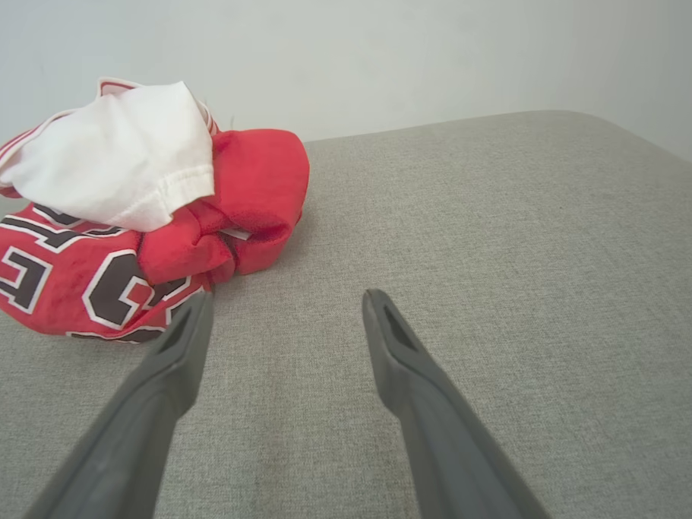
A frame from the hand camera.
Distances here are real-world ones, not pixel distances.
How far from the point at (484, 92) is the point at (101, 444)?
688 millimeters
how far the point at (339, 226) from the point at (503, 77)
479 millimeters
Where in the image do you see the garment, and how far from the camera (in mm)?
(133, 218), 193 millimeters
